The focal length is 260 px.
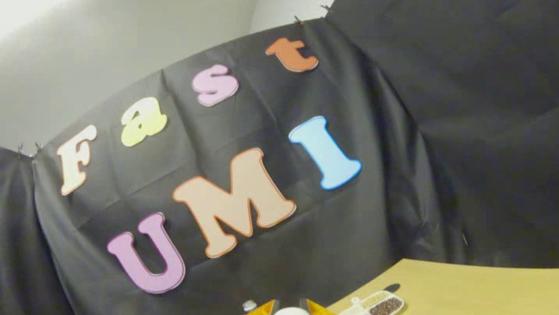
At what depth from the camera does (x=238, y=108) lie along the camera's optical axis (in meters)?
1.050

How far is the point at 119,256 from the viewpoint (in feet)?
2.617

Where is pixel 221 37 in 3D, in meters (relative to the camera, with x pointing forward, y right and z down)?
(2.408, -0.625, -1.499)

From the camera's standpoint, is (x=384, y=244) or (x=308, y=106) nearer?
(x=384, y=244)

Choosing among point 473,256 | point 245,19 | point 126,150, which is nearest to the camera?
point 473,256

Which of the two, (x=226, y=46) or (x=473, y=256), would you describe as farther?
(x=226, y=46)

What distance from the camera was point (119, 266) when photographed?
0.781m

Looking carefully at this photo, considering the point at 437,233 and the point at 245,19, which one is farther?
the point at 245,19

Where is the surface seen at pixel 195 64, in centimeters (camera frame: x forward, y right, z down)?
(114.8, -41.4, -54.7)

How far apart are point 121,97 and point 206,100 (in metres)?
0.494

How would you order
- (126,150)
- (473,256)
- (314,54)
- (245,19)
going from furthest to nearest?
(245,19) > (314,54) > (126,150) > (473,256)

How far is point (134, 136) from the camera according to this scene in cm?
101.1

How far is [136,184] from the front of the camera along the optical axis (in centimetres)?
92.0

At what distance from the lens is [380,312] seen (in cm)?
42.5

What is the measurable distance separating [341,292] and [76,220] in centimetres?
116.1

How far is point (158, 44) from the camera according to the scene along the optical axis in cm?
205.1

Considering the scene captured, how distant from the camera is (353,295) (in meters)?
0.626

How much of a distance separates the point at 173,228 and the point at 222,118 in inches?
21.01

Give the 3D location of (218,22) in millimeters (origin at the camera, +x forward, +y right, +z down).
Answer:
(2247, -633, -1649)

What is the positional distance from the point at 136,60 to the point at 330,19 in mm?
1811

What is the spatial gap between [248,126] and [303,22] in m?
0.834

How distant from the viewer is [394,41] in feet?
2.944

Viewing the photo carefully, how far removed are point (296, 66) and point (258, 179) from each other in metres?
0.638
